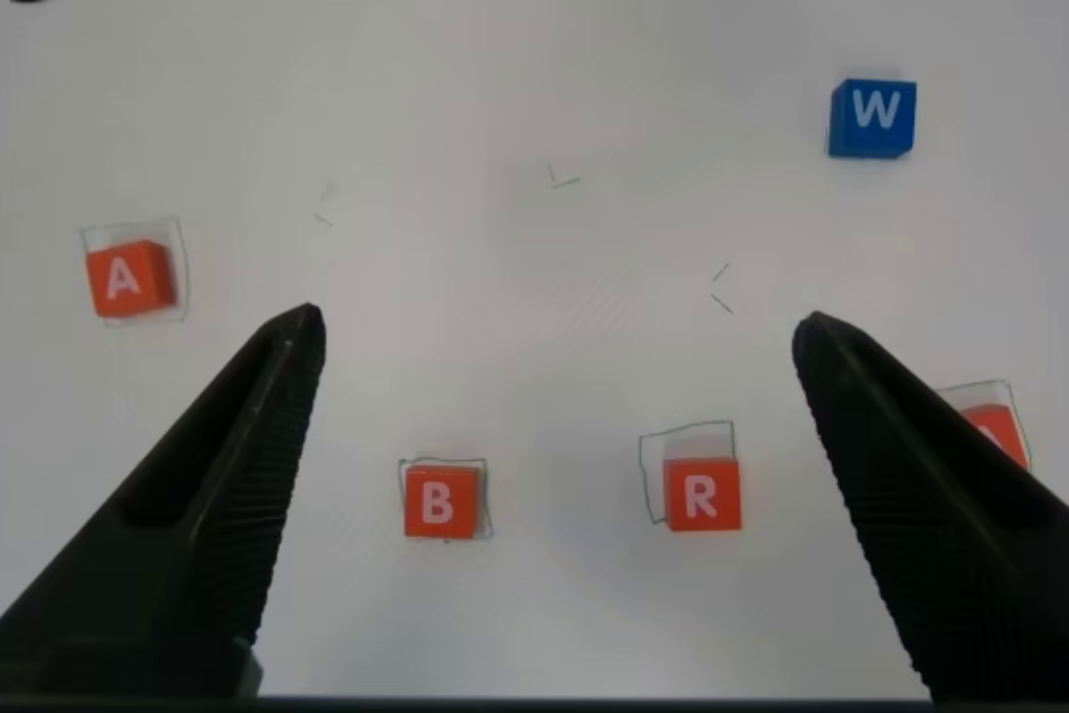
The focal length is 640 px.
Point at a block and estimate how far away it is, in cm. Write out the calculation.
Pixel: (875, 105)
Edges: (870, 156), (874, 79)
Apparent size = sqrt((874 - 870)^2 + (156 - 79)^2) = 77 px
Actual size ≈ 3.2 cm
Depth = focal length * actual size / apparent size = 640 * 3.2 / 77 = 26.6 cm
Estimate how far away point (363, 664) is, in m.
0.291
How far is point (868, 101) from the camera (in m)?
0.270
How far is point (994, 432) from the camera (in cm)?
26.4
